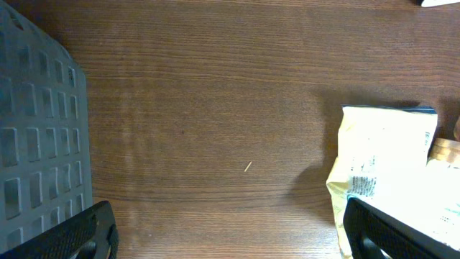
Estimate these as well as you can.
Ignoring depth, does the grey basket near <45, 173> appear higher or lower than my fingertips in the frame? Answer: Higher.
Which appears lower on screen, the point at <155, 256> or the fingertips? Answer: The point at <155, 256>.
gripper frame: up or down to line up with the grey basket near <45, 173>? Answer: Down.
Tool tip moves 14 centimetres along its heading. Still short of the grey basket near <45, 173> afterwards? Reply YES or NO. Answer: NO.
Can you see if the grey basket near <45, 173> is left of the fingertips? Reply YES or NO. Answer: YES.
